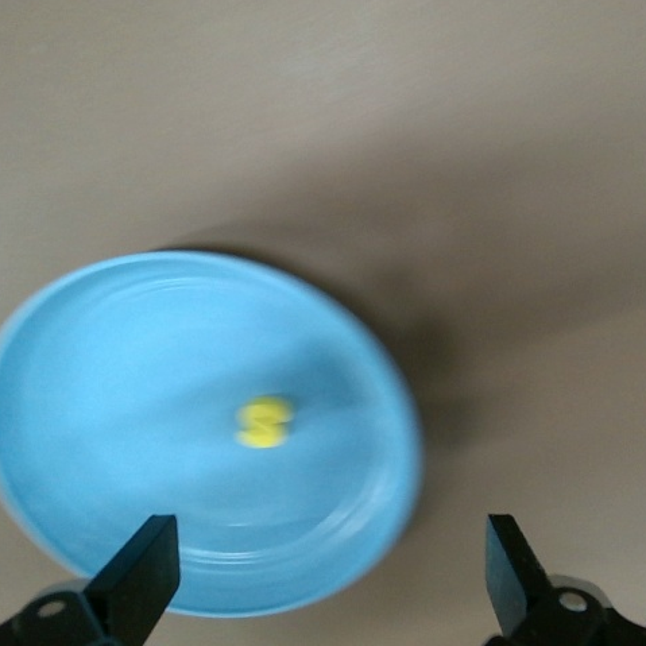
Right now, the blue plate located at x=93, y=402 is 15.0 centimeters from the gripper tips.
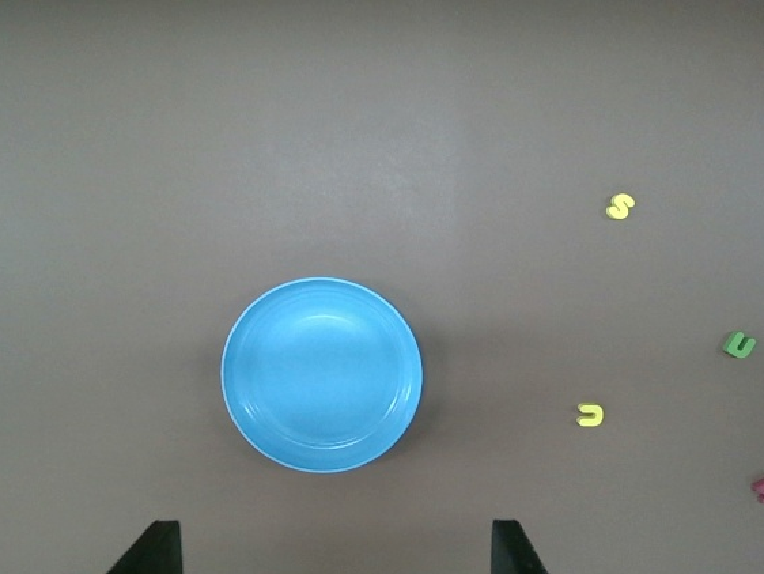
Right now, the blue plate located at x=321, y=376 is 37.8 centimeters from the gripper tips.
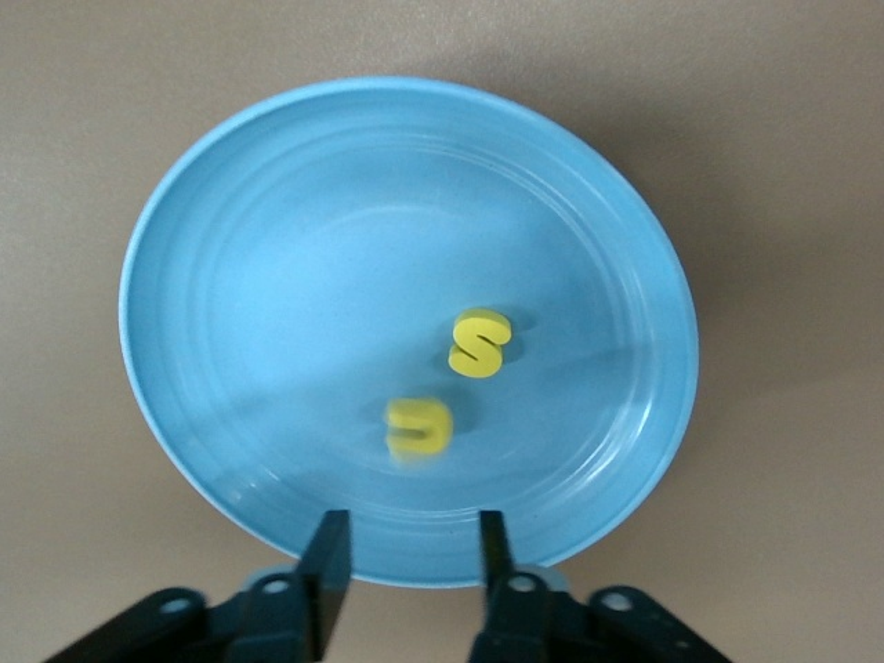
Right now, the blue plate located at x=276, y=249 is 10.7 centimeters from the gripper tips.
